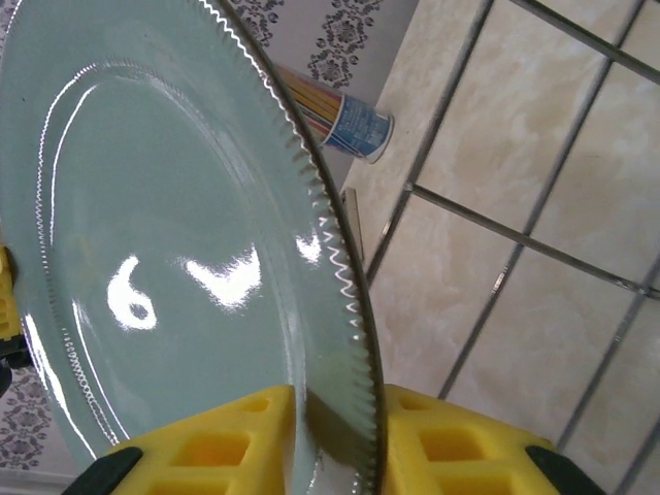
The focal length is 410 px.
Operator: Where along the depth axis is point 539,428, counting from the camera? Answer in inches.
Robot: 7.8 in
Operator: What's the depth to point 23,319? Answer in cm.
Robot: 21.3 cm
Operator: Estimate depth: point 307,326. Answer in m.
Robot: 0.078 m
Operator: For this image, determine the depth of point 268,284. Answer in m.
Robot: 0.106 m
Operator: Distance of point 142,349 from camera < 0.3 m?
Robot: Yes
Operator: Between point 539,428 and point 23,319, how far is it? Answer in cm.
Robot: 27.3 cm
